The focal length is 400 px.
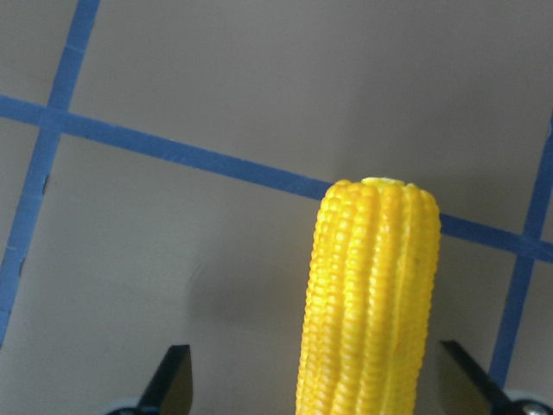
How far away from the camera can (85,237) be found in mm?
186

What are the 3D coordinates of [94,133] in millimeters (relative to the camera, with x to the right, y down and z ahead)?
(-87, -34, 186)

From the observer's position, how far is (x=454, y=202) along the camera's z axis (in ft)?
0.647

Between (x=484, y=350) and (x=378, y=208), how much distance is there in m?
0.108

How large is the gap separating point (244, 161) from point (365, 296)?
0.084m

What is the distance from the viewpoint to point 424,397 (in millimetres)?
197

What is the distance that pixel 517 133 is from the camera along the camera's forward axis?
0.199 meters

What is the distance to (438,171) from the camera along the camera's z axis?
0.197 metres

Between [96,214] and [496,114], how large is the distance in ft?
0.656

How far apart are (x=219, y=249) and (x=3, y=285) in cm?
10.0

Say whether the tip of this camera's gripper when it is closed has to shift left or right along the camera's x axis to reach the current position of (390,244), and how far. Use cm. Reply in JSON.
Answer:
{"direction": "right", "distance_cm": 2.9}

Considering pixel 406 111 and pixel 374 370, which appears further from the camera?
pixel 406 111

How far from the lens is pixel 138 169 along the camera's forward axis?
188 mm

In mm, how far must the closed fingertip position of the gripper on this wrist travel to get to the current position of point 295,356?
35

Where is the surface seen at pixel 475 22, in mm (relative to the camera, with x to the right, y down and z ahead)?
(97, -92, 198)

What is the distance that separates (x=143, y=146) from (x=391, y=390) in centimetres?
14.8

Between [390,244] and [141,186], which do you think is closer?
[390,244]

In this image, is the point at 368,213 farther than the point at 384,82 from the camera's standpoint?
No

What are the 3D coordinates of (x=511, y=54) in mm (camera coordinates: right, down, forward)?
(115, -76, 199)

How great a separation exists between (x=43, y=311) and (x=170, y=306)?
0.058 m

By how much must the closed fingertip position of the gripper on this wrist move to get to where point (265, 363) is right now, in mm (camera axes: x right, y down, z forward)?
(-19, 17, 31)

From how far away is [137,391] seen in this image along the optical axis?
7.37 inches

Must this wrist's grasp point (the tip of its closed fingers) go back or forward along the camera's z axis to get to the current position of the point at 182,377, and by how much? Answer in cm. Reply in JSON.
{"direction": "back", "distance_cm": 2.7}

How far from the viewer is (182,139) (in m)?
0.189

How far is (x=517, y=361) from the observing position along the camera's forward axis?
0.200m
